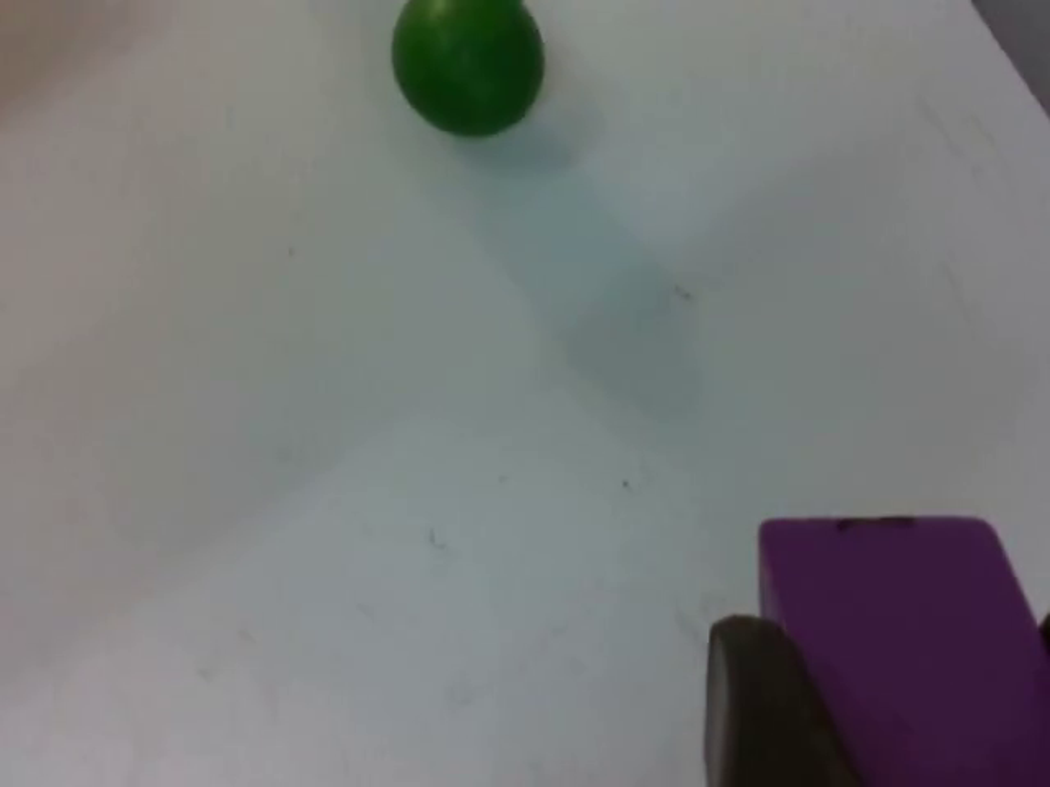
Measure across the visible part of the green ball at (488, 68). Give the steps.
Actual size ≈ 4.3 cm
Edge pixels: (392, 68), (543, 68)
Size in pixels = 543 − 392 = 151 px
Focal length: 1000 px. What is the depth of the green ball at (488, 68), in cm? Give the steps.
Distance from the camera = focal length × actual size ÷ size in pixels = 1000 × 4.3 ÷ 151 = 28.5 cm
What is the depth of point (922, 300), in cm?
33.2
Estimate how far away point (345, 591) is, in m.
0.299
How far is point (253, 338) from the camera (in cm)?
29.9
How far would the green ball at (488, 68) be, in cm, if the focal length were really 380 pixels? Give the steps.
Distance from the camera = focal length × actual size ÷ size in pixels = 380 × 4.3 ÷ 151 = 10.8 cm
